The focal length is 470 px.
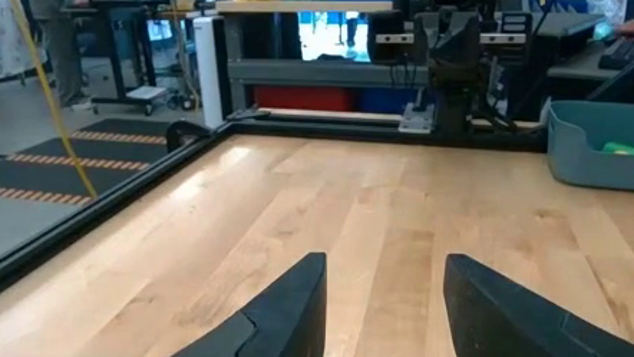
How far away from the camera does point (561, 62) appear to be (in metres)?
1.046

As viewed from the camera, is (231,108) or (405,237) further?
(231,108)

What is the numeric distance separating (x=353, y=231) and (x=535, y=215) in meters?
0.204

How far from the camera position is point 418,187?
57.8cm

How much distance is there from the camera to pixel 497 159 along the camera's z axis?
0.658 m

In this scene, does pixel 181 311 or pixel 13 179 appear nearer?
pixel 181 311

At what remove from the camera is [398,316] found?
35.0cm

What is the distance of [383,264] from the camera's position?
1.370 ft

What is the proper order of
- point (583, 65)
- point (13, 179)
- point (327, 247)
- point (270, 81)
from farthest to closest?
point (13, 179)
point (270, 81)
point (583, 65)
point (327, 247)

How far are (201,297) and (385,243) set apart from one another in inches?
7.09

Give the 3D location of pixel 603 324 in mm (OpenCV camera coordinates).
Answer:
(214, 109, 329)

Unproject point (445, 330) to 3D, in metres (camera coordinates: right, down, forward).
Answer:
(0.094, 0.112, 0.331)

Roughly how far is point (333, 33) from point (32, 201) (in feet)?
6.488

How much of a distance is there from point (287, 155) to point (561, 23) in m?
0.881

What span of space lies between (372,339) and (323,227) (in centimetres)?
17.6

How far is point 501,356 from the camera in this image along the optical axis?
7.3 cm

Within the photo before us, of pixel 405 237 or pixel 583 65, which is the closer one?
pixel 405 237

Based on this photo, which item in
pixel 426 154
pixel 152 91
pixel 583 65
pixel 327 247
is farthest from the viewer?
pixel 152 91

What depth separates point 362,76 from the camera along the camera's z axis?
2.415 metres

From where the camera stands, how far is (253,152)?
2.359 ft

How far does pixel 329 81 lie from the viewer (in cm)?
250.2

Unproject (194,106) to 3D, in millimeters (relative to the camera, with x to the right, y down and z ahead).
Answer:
(-1171, -684, 4573)

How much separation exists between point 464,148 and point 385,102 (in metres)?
1.778
